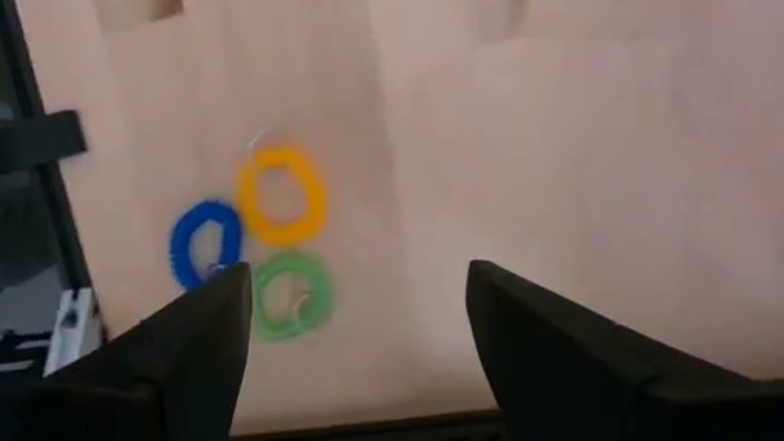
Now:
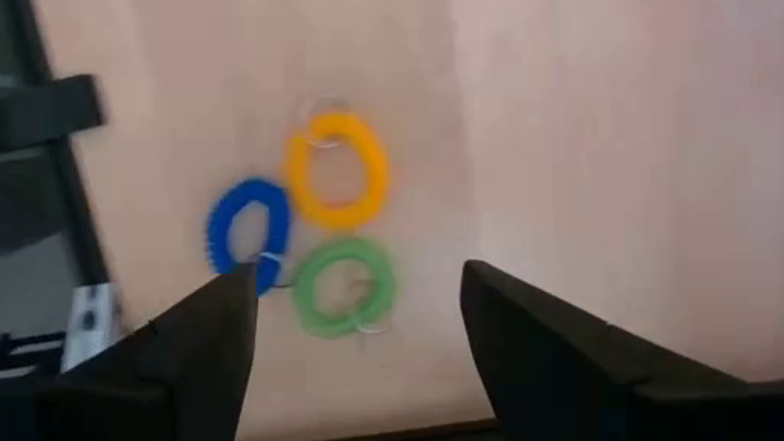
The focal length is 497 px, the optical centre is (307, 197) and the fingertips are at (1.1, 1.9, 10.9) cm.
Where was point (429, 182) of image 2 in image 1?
[361, 204]
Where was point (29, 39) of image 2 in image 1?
[25, 80]
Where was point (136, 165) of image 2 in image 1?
[112, 187]
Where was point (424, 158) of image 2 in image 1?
[356, 184]
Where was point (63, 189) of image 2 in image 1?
[52, 207]
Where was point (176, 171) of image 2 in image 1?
[145, 193]
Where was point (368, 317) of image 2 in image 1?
[309, 323]
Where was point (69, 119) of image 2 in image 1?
[57, 147]
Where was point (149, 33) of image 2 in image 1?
[123, 75]
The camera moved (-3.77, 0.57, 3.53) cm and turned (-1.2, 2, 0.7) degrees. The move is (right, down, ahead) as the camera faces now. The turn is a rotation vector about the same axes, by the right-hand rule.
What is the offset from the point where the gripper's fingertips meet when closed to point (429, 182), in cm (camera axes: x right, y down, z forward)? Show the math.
Same point in image 1: (361, 204)
Lens distortion: small
With the camera's turn undone = (361, 204) rotated by (1.2, -2, -0.7) degrees = (344, 193)
Shift in x = 344 - 429 = -85 px
Pixels from centre = 344 - 307 = 37 px
Depth = (focal length × move right - pixels from centre × move ahead) / shift = (497 × (-3.77) - 37 × 3.53) / (-85) = (-1873.69 - 130.61) / (-85) = -2004.3 / (-85) = 23.6 cm
Right of the camera = (x - centre x) × depth / focal length = (429 - 307) × 23.6 / 497 = 5.8 cm
Down from the camera = (y - centre y) × depth / focal length = (182 - 197) × 23.6 / 497 = -0.7 cm
From the fingertips = (right, down, depth) - fingertips = (5.8, -0.7, 23.6) - (1.1, 1.9, 10.9) = (4.7, -2.6, 12.7) cm
If I closed now, would that point be between the fingertips? no
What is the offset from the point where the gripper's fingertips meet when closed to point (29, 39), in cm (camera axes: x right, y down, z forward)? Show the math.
Same point in image 1: (25, 80)
Lens distortion: small
With the camera's turn undone = (25, 80) rotated by (1.2, -2, -0.7) degrees = (-1, 70)
Shift in y = 70 - 39 = 31 px
Pixels from centre = 70 - 197 = -127 px
Depth = (focal length × move down - pixels from centre × move ahead) / shift = (497 × 0.57 - (-127) × 3.53) / 31 = (283.29 - (-448.31)) / 31 = 731.6 / 31 = 23.6 cm
Right of the camera = (x - centre x) × depth / focal length = (29 - 307) × 23.6 / 497 = -13.2 cm
Down from the camera = (y - centre y) × depth / focal length = (39 - 197) × 23.6 / 497 = -7.5 cm
From the fingertips = (right, down, depth) - fingertips = (-13.2, -7.5, 23.6) - (1.1, 1.9, 10.9) = (-14.3, -9.4, 12.7) cm
If I closed now, would that point be between the fingertips? no
